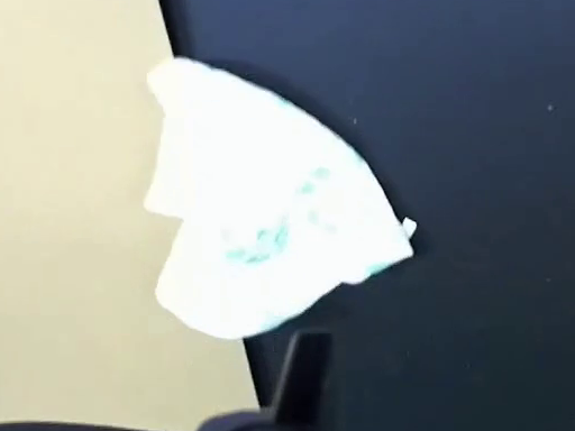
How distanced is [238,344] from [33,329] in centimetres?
18.9

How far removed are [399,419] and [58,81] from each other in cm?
34.0

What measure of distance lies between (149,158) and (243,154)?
0.085 metres

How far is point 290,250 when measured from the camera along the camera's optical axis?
21.98 inches

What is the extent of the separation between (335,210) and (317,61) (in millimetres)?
93

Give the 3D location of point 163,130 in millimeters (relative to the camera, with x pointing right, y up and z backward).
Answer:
(-79, 55, -563)

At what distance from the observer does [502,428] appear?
57.4 cm

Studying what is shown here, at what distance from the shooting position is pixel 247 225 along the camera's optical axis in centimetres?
56.0

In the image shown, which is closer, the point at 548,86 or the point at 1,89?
the point at 548,86

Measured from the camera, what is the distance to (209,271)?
59.2cm

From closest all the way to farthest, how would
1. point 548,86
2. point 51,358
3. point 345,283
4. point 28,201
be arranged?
point 548,86, point 345,283, point 28,201, point 51,358

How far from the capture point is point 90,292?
0.671 metres

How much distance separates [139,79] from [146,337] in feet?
0.691

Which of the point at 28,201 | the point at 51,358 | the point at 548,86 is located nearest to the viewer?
the point at 548,86

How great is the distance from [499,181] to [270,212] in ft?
0.497

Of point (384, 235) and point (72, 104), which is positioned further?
point (72, 104)

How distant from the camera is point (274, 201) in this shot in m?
0.545

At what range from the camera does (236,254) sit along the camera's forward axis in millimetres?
574

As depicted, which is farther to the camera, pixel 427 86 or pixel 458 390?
pixel 458 390

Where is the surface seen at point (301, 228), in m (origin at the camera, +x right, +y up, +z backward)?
(0.010, -0.009, -0.547)

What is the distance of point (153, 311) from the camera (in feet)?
2.140

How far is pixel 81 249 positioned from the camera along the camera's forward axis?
65.4cm

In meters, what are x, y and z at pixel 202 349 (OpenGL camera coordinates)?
(-0.065, -0.105, -0.650)
